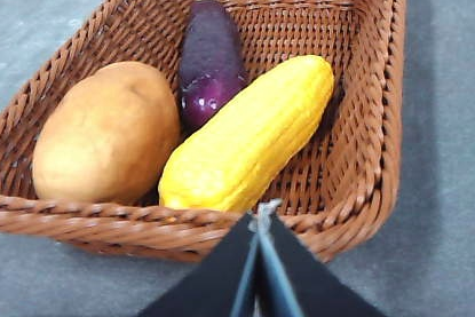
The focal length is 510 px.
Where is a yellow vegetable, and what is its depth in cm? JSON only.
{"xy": [224, 167], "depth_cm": 22.5}
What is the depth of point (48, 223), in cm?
19.6
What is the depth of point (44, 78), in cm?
27.7
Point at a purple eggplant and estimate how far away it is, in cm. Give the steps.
Pixel: (212, 64)
Endpoints: (179, 65), (241, 62)
Span in pixels = √((241 - 179)² + (65 - 62)²) = 62 px
Real span ≈ 3.5 cm
Distance = focal length · real span / span in pixels = 510 · 3.5 / 62 = 28.8 cm
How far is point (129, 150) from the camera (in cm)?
23.4
